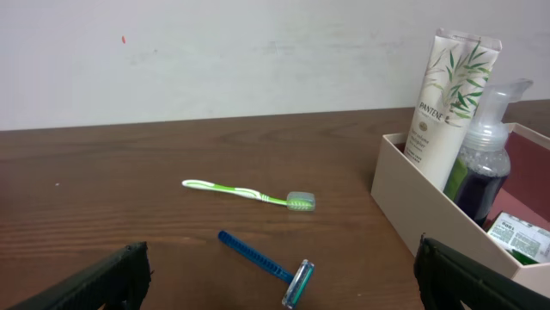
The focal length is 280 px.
> Figure out whether the blue razor at (296, 280) lies left or right of the hand.
Right
> Figure out whether the green toothbrush at (301, 201) lies left or right of the hand.
Right
> Figure out whether the white Pantene tube at (465, 52) lies left or right of the hand.
Right
> Checking: how far is the blue razor at (296, 280) from my camera right now, in centimeters? Roughly is fine.
26 cm
> What forward distance along the tool axis separates the fingertips from the white Pantene tube at (465, 52), in centimeters? Roughly is fine.
18 cm
> Please tell me if, in the camera image, the end effector must shift up or down to be aimed at the blue razor at (296, 280).
Down
> How should the TCP move vertically in its camera image, up or down, to point straight at the white Pantene tube at (465, 52)?
Up
> How far is it, along the gripper's heading, from the fingertips to the green toothbrush at (301, 201), in centimeters? Roughly is fine.
22 cm
